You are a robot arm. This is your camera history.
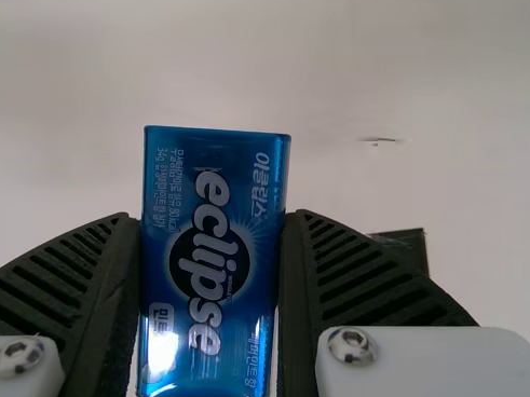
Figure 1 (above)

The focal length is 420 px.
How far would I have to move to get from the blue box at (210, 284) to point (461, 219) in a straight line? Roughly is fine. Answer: 210 mm
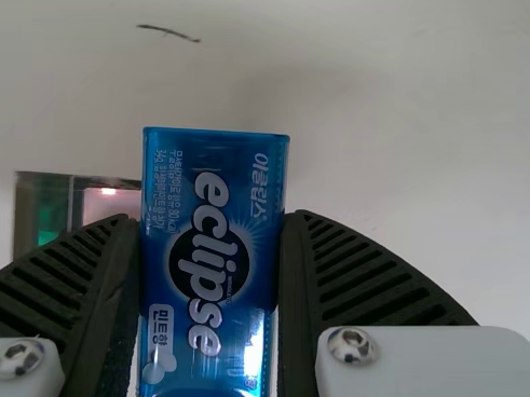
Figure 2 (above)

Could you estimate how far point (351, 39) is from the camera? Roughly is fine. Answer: 165 mm
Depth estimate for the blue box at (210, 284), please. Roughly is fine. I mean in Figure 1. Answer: 114 mm
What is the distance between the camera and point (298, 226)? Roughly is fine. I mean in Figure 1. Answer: 116 mm
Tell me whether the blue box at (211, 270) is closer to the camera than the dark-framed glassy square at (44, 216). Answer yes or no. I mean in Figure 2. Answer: yes
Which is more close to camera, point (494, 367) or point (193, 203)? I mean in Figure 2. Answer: point (494, 367)
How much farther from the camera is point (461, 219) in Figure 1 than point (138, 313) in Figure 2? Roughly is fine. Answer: 160 mm
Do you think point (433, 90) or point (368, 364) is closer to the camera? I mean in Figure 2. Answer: point (368, 364)
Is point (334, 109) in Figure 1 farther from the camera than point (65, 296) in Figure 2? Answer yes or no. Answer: yes
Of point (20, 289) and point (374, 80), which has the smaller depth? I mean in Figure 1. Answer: point (20, 289)
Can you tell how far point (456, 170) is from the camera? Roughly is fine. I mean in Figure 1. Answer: 271 mm
